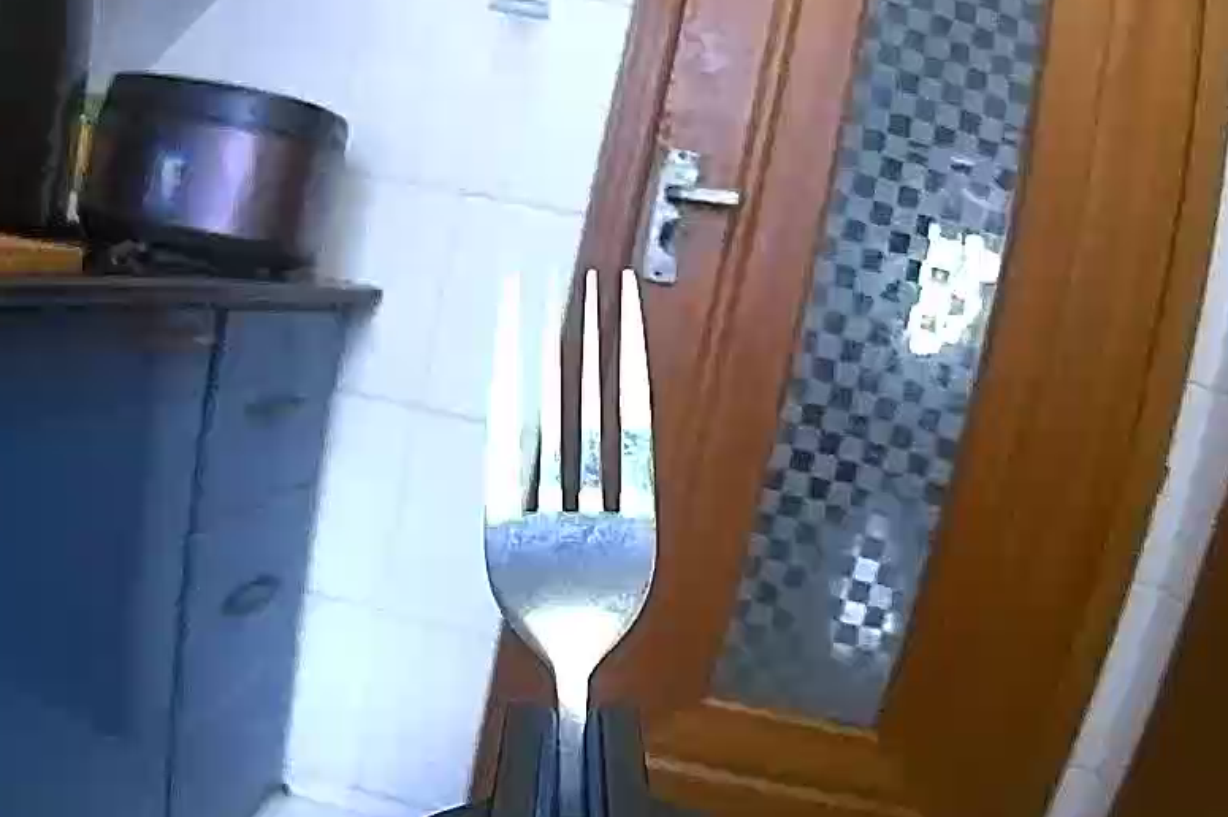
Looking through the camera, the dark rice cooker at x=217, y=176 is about 99.2 cm away.
